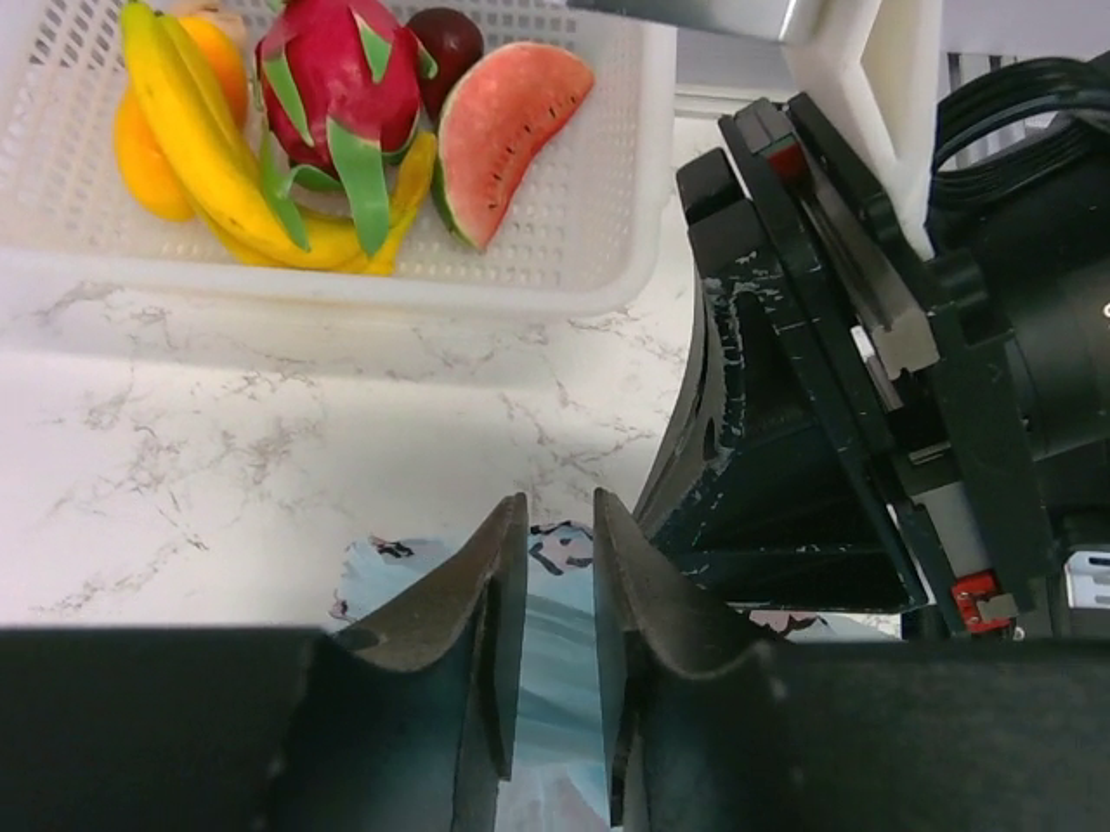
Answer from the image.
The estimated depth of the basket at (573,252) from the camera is 43 cm.
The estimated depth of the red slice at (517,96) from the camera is 42 cm.
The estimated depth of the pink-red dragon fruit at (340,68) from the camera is 35 cm.
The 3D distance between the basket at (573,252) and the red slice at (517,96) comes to 10 cm.
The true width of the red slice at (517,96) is 6 cm.
